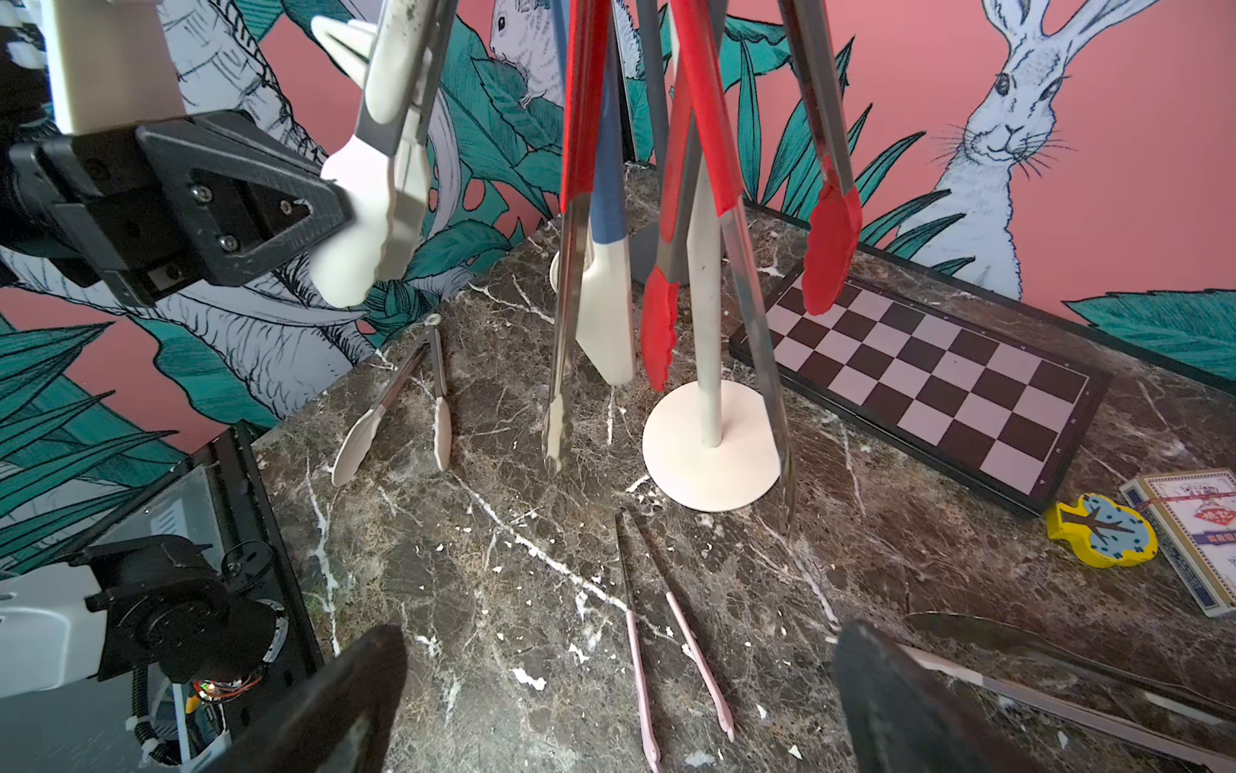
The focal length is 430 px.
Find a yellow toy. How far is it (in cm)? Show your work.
Location: (1109, 535)
Edges: (1087, 564), (1115, 504)
Size in the image = √((1115 − 1087)² + (564 − 504)²) = 66 px
Actual size ≈ 5.0 cm
Distance = focal length × actual size ÷ size in the image = 430 × 5.0 ÷ 66 = 32.6 cm
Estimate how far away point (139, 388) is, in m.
0.509
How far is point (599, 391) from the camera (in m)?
0.499
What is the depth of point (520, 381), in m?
0.531
